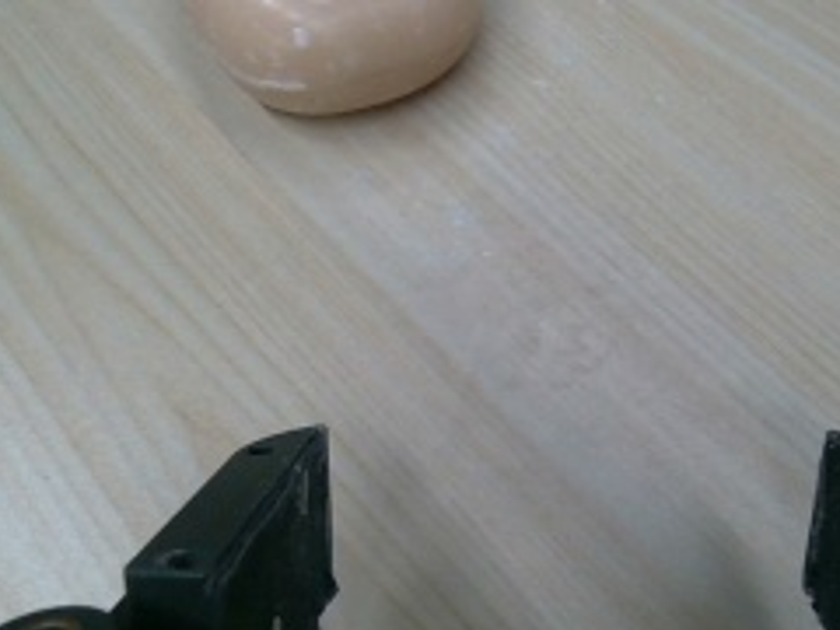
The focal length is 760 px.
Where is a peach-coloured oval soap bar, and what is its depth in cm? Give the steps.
Position in the image: (330, 57)
Edge pixels: (218, 57), (460, 57)
Size in pixels = 460 - 218 = 242 px
Actual size ≈ 4.4 cm
Distance from the camera = focal length * actual size / size in pixels = 760 * 4.4 / 242 = 13.8 cm
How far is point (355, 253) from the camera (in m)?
0.14
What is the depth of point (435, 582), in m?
0.12
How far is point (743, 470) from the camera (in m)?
0.13
